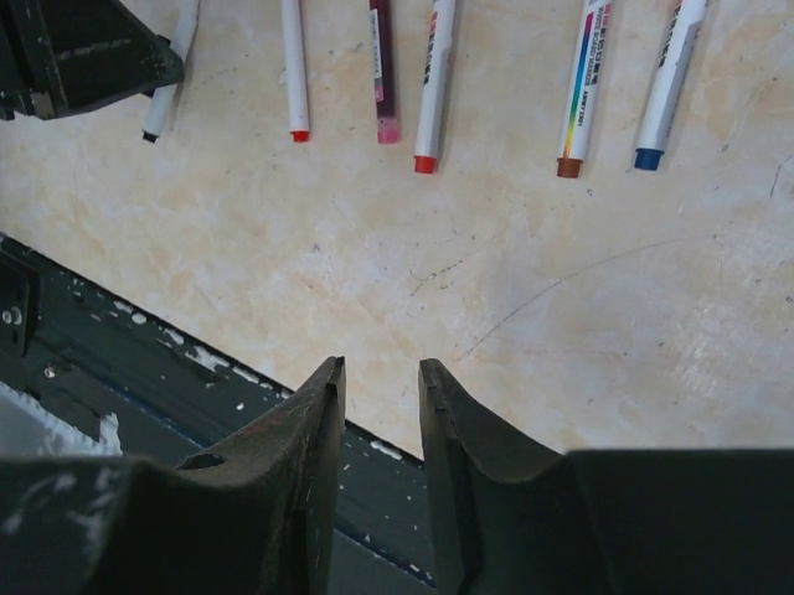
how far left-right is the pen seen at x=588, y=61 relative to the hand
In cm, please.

8.0 cm to the right, more or less.

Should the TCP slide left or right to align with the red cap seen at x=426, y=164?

Right, no doubt.

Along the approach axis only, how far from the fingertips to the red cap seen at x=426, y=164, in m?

Approximately 0.111 m.

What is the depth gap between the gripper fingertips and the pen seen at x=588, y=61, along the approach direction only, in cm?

The pen seen at x=588, y=61: 11.4 cm.

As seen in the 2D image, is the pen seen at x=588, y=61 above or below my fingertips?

The pen seen at x=588, y=61 appears above the fingertips in the 2D image.

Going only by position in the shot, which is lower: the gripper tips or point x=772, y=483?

Point x=772, y=483 is lower in the shot.

